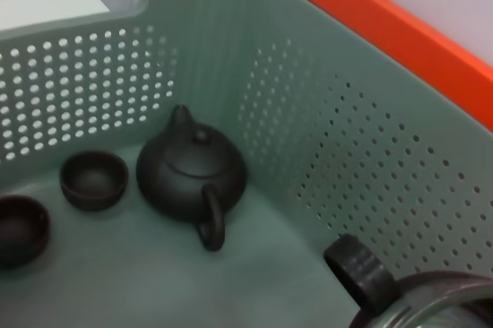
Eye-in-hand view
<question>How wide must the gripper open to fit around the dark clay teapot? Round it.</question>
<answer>3 inches</answer>
